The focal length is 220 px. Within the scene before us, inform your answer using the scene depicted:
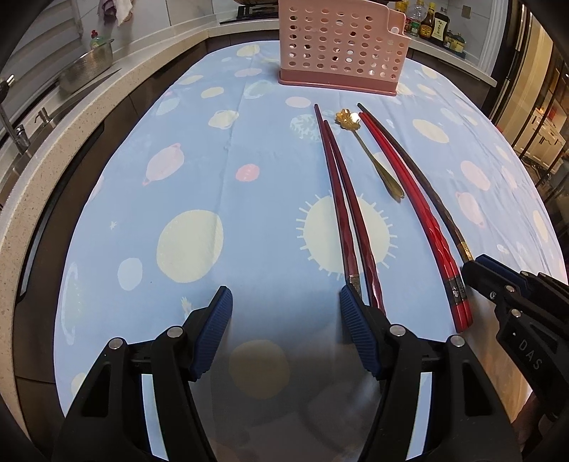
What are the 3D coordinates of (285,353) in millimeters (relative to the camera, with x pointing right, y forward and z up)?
(0, 106, -66)

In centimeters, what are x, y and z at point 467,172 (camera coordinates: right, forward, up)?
(20.8, 17.9, 6.7)

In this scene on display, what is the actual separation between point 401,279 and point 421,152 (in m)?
0.148

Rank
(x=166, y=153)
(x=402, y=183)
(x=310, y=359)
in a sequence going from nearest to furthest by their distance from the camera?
(x=310, y=359) → (x=402, y=183) → (x=166, y=153)

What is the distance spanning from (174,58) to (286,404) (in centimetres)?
67.5

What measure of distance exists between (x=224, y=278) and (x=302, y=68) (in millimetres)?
279

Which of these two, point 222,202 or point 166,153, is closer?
point 222,202

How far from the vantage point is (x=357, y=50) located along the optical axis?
20.2cm

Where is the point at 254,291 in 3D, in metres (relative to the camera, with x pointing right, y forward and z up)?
(-0.018, 0.123, -0.036)

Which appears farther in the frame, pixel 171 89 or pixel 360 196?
pixel 171 89

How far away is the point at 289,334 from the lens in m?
0.111

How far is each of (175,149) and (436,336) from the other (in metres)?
0.268

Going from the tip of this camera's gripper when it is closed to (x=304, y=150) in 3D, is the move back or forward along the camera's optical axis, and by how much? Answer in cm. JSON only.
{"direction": "forward", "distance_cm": 5.1}

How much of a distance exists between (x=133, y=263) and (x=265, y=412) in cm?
13.1

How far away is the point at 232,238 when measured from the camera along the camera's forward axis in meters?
0.140

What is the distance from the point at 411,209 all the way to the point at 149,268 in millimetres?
199

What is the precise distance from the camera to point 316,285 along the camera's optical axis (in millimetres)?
125

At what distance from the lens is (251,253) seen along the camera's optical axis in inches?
5.32

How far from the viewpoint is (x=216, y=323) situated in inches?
3.71

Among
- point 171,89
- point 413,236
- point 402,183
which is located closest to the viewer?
point 413,236

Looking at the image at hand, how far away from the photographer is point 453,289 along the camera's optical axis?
11.5 cm

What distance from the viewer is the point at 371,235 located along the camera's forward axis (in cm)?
14.1

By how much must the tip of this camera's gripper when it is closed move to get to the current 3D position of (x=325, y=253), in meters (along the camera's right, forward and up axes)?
(0.025, 0.005, 0.020)

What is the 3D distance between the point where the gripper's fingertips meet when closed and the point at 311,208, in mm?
58

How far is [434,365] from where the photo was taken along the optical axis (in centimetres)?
5.7

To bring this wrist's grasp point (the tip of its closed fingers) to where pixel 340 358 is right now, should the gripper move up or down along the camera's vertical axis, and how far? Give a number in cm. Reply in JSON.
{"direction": "down", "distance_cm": 3.6}

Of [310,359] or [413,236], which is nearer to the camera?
[310,359]
